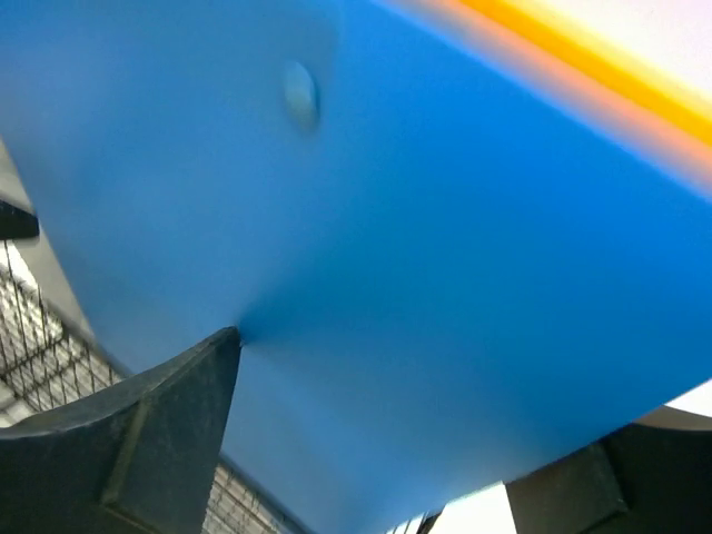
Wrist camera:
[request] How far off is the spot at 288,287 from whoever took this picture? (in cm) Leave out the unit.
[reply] 11.6
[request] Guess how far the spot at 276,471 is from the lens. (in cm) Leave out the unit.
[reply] 19.6
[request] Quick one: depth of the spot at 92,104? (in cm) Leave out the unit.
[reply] 12.6
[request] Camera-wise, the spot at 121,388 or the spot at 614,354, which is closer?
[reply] spot at 614,354
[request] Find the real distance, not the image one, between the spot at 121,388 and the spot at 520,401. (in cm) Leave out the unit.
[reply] 8.4
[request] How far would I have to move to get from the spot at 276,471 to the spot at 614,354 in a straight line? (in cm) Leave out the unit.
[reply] 16.7
